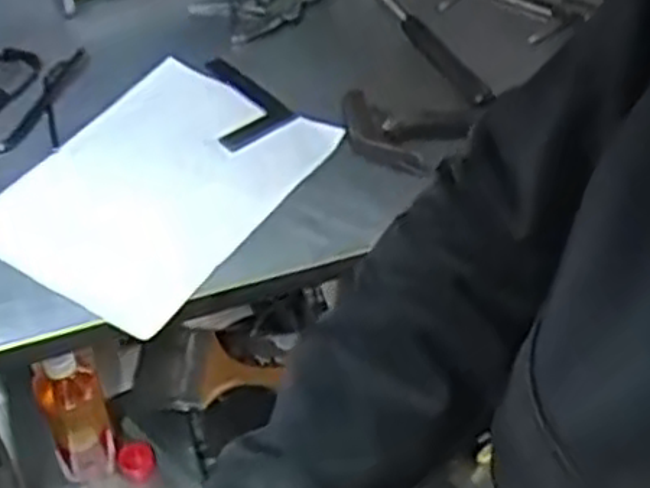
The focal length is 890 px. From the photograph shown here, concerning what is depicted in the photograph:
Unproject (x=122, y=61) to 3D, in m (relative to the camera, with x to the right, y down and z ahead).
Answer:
(-0.208, -0.187, 0.907)

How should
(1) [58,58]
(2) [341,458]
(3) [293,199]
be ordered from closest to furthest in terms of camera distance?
(2) [341,458], (3) [293,199], (1) [58,58]

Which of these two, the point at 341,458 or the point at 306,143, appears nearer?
the point at 341,458

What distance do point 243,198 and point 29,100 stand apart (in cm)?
23.8

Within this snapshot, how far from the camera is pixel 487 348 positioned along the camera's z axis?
0.428 m

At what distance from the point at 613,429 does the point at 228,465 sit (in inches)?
6.46

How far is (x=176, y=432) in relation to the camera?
986mm

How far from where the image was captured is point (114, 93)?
88.0 cm

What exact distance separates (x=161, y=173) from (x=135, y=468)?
1.145 feet

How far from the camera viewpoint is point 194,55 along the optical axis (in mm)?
920

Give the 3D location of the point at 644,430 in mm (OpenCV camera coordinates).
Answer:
(107, 63, 301)

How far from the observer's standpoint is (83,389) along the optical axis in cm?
88.4

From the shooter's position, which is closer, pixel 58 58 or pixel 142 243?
pixel 142 243

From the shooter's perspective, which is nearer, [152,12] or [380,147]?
[380,147]

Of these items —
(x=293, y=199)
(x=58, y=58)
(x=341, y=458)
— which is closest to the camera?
(x=341, y=458)

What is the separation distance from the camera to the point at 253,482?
376 millimetres

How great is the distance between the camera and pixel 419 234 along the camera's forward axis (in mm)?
468

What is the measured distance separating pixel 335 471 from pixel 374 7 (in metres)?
0.741

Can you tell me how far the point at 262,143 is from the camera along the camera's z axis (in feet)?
2.746

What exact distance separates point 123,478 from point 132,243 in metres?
0.309

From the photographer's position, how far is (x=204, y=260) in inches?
32.74

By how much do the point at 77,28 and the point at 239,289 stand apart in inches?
15.54

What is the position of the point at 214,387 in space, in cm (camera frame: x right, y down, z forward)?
(-12.6, 16.4, 100.3)
